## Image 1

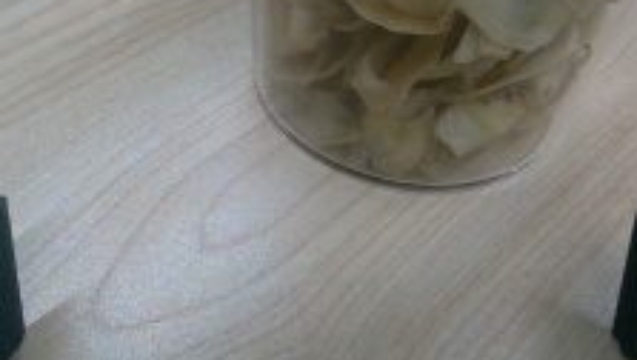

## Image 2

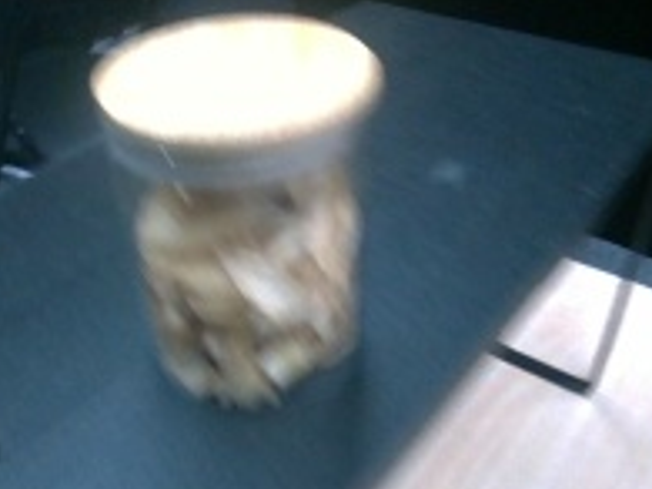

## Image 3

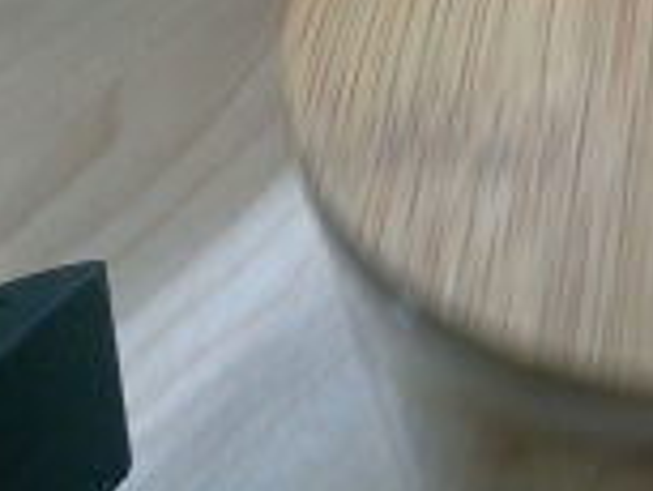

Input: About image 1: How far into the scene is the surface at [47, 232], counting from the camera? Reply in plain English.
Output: As far as I can tell, the surface at [47, 232] is 13.3 centimeters from the camera.
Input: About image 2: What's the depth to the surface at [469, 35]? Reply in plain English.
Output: Seen from the camera, the surface at [469, 35] lies at a depth of 63.9 centimeters.
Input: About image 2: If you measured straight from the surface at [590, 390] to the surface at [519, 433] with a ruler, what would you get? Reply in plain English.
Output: In the real scene, the surface at [590, 390] and the surface at [519, 433] are separated by 6.6 centimeters, point to point.
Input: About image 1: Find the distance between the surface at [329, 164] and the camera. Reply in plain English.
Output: The estimated depth of the surface at [329, 164] from the camera is 15.2 centimeters.
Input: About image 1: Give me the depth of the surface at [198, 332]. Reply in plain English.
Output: As far as I can tell, the surface at [198, 332] is 12.5 centimeters from the camera.
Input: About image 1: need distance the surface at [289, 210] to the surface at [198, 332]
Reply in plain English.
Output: A straight line from the surface at [289, 210] to the surface at [198, 332] would be 3.5 centimeters long.
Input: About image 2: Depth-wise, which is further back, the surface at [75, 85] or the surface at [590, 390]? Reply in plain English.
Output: Between the surface at [75, 85] and the surface at [590, 390], the one lying at greater depth is the surface at [75, 85].
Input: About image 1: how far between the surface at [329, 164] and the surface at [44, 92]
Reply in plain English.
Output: The distance of the surface at [329, 164] from the surface at [44, 92] is about 7.6 centimeters.
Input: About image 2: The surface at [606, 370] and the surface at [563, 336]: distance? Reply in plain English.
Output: In the real scene, the surface at [606, 370] and the surface at [563, 336] are separated by 4.0 centimeters, point to point.
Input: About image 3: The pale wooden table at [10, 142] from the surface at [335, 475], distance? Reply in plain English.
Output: A straight line from the pale wooden table at [10, 142] to the surface at [335, 475] would be 11.8 centimeters long.
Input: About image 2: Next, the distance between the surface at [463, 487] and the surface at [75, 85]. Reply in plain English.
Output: Between the surface at [463, 487] and the surface at [75, 85], the distance is 117.8 centimeters.
